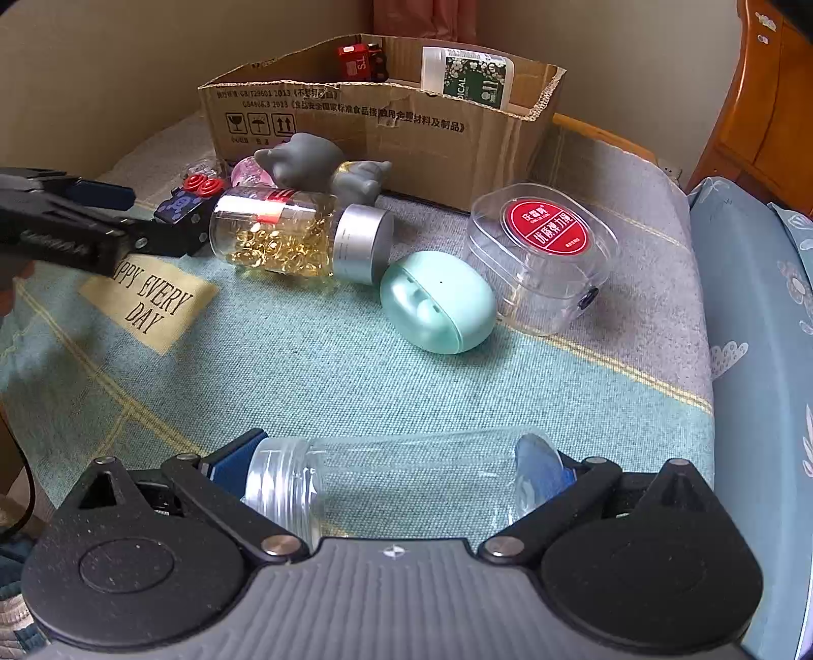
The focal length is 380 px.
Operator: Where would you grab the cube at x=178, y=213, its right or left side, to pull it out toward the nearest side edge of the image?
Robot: left
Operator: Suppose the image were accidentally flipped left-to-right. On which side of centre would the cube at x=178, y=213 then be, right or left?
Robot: right
